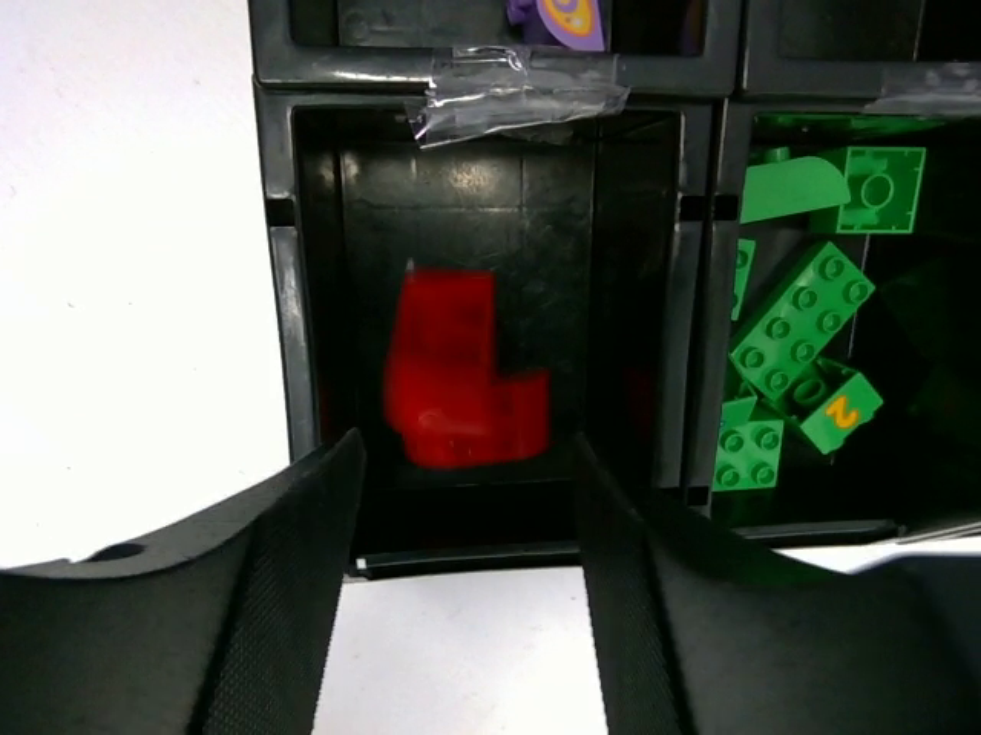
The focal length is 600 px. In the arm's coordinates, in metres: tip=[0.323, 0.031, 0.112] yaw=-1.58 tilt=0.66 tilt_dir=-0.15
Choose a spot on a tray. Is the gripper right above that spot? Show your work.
Tray: at (552, 230)
Going straight down, the gripper lands at: (450, 369)
Error right in the picture ≈ 0.042 m
Error up in the picture ≈ 0.051 m
Picture right, in the arm's axes = (cos(yaw), sin(yaw)) = (cos(-1.58), sin(-1.58)) = (-0.009, -1.000)
Picture up, in the arm's axes = (-sin(yaw), cos(yaw)) = (1.000, -0.009)
Move = error right * picture right + error up * picture up = 0.042 * (-0.009, -1.000) + 0.051 * (1.000, -0.009) = (0.051, -0.042) m
Target = tip + move = (0.323, 0.031) + (0.051, -0.042) = (0.374, -0.011) m
Length of the move = sqrt(0.051^2 + (-0.042)^2) = 0.066 m
Lined up (within 0.02 m)? 0.066 >= 0.02, so no
